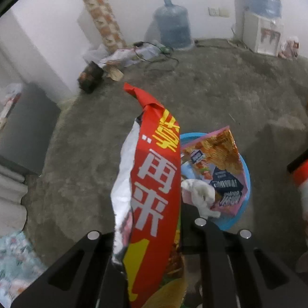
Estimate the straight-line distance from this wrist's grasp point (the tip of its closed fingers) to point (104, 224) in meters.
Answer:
0.51

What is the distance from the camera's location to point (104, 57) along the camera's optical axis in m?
1.00

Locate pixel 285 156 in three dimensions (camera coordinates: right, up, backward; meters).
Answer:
(0.567, -0.003, -0.439)

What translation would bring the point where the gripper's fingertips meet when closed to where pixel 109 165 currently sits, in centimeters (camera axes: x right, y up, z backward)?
(-20.9, -1.1, -50.6)

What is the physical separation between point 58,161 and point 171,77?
855 millimetres

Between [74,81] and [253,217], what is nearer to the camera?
[253,217]

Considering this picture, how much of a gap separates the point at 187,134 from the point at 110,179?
395 mm

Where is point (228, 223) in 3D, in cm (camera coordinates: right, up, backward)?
(16.6, -15.8, -27.1)

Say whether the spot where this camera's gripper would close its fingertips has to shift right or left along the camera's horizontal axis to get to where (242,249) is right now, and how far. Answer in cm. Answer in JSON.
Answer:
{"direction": "right", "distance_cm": 3.4}

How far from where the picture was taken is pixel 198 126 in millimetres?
605

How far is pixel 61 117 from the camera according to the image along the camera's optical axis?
955mm

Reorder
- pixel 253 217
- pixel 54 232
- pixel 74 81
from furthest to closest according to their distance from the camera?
pixel 74 81, pixel 54 232, pixel 253 217

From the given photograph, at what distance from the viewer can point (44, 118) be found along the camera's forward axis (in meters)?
0.83

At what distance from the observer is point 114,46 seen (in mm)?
951

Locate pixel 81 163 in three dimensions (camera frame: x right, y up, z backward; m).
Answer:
(-0.378, -0.047, -0.687)

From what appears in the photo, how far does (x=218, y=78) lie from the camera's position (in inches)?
27.78

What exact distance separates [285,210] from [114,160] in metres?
0.76

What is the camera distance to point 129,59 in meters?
0.93

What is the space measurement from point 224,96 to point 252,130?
23.7 cm

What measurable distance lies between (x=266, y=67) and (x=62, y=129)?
1524 millimetres

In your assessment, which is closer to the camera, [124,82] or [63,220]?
[63,220]

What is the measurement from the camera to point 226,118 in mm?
586

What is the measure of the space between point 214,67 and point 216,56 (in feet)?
0.56

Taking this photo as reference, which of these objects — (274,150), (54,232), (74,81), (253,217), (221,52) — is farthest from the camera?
(74,81)

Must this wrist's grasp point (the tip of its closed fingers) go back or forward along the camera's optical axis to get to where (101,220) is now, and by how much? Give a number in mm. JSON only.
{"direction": "forward", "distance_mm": 405}

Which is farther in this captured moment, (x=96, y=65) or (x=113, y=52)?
(x=113, y=52)

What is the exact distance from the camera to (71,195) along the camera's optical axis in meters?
0.62
